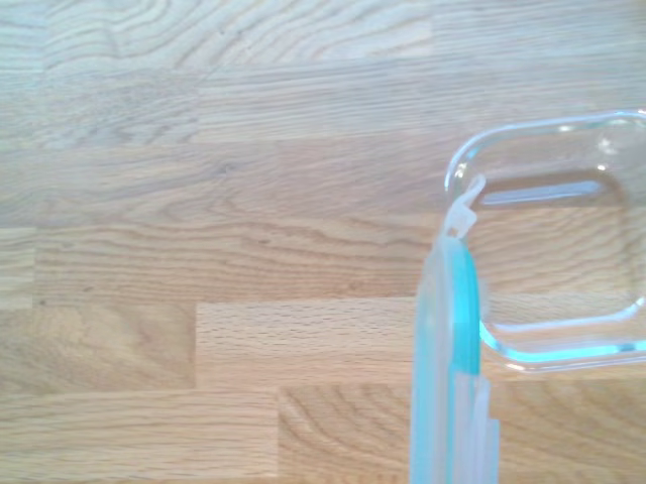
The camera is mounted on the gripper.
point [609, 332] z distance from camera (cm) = 35.2
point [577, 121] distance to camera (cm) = 37.4
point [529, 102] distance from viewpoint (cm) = 37.7
